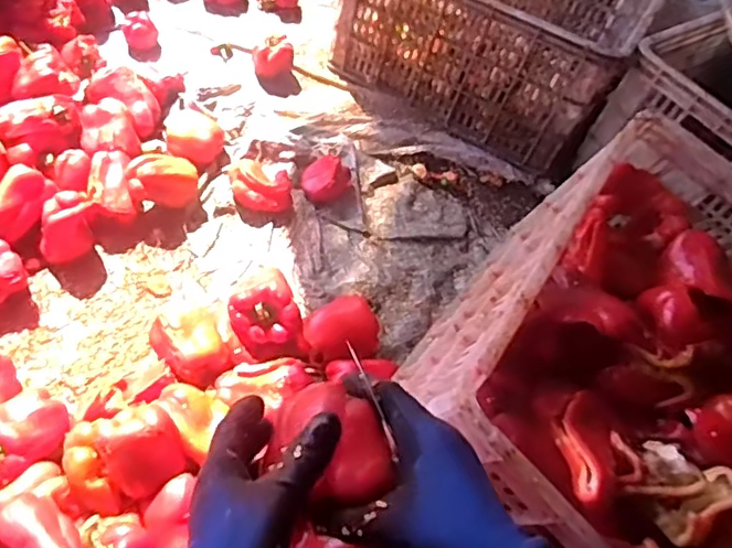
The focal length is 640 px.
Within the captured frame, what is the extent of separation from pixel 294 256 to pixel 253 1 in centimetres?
73.1

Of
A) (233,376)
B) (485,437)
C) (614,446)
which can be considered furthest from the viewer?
(233,376)

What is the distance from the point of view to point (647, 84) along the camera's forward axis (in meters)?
1.10

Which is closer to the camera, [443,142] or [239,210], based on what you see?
[239,210]

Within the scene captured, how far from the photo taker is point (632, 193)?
89.3 cm

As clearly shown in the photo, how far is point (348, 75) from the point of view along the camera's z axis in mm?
1352

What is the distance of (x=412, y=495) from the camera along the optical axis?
1.538 feet

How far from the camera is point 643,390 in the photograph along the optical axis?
29.46 inches

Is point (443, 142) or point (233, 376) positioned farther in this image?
point (443, 142)

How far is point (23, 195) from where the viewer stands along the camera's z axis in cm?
90.5

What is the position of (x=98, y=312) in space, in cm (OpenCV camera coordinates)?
(-40.4, 5.7, 93.3)

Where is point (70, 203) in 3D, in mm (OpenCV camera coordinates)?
(-454, -107, 921)

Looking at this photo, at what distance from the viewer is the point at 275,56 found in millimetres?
1266

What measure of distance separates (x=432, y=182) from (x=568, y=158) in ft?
0.85

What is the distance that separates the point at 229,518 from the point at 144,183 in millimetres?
693

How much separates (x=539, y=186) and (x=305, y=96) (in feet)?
1.61

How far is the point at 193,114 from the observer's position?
1.13 meters

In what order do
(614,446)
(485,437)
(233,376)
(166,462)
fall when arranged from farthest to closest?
1. (233,376)
2. (166,462)
3. (614,446)
4. (485,437)

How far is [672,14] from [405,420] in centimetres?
110.5

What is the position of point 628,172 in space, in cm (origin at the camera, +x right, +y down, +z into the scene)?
(32.8, -13.7, 88.1)

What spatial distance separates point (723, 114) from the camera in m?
1.02

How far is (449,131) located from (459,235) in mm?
265

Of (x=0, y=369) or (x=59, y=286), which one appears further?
(x=59, y=286)
